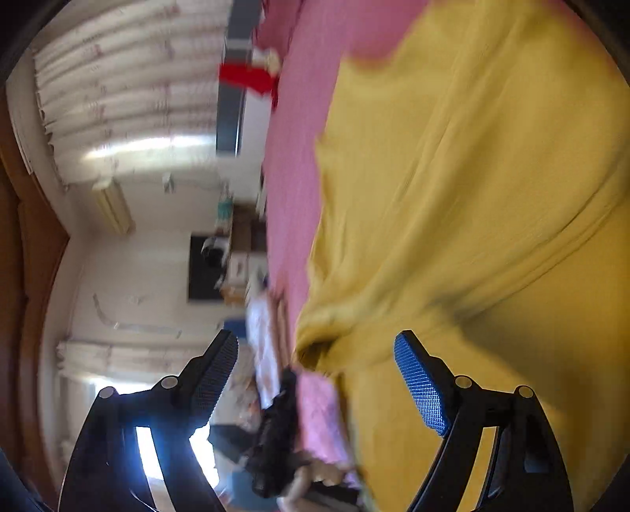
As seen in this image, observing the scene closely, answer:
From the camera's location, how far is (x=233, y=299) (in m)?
2.027

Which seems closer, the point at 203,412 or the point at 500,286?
the point at 203,412

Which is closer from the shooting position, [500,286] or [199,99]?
[500,286]

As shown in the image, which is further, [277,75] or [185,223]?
[185,223]

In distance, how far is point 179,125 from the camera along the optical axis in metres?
1.487

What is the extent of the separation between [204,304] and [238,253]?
629 mm

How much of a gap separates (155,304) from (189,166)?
1368 millimetres

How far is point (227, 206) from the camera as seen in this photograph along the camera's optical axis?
2178 millimetres

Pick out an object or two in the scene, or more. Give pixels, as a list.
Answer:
- yellow garment (473, 197)

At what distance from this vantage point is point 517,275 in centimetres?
8.6

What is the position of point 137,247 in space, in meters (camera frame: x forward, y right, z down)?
(2.166, -1.964, -0.222)

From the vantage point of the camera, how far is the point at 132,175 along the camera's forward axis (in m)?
1.766

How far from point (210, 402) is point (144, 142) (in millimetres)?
2348

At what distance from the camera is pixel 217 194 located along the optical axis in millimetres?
2155

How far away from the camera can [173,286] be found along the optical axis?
7.011 feet

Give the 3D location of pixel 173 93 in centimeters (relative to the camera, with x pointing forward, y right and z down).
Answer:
(123.4, -105.7, -129.8)

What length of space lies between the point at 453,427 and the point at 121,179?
9.156 ft

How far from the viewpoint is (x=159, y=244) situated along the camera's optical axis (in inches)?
88.49
